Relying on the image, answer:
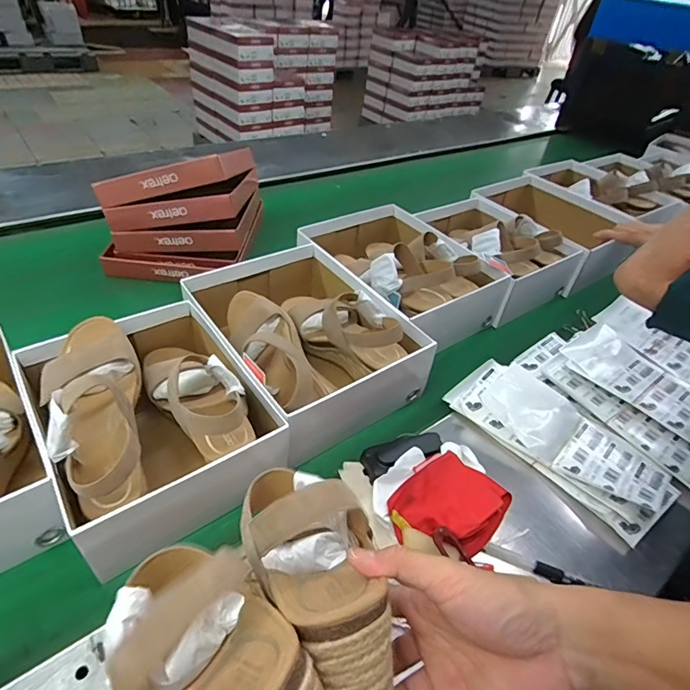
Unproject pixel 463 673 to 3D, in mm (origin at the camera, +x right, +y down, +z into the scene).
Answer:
(70, 193, 263)

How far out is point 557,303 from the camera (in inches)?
36.44

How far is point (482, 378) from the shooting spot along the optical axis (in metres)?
0.687

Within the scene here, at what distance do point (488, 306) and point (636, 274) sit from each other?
292 millimetres

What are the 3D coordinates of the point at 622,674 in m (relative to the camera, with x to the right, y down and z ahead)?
(0.145, 0.172, 0.233)

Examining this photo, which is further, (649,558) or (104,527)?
(649,558)

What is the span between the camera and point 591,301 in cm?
90.8

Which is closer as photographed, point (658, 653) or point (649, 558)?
point (658, 653)

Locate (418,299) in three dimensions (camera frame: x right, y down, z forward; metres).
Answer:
(0.120, -0.074, 0.722)

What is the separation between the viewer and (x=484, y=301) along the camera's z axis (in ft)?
2.533

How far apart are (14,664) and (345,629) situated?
35.3 cm

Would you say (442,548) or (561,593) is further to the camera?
(442,548)

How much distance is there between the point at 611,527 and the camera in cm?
51.8

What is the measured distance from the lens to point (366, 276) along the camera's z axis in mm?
731

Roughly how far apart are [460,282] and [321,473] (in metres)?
0.413

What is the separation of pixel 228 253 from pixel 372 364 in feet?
1.282

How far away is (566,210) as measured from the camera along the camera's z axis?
109.6 centimetres

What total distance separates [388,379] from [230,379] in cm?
28.2

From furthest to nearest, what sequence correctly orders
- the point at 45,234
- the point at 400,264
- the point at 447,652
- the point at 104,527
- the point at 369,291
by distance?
the point at 45,234 > the point at 400,264 > the point at 369,291 > the point at 104,527 > the point at 447,652

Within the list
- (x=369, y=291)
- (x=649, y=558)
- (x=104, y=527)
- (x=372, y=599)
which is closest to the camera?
(x=372, y=599)

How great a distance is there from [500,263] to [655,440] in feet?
1.199

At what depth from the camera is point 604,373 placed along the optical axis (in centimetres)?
70.5

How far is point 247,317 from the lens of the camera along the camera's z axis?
63.8cm
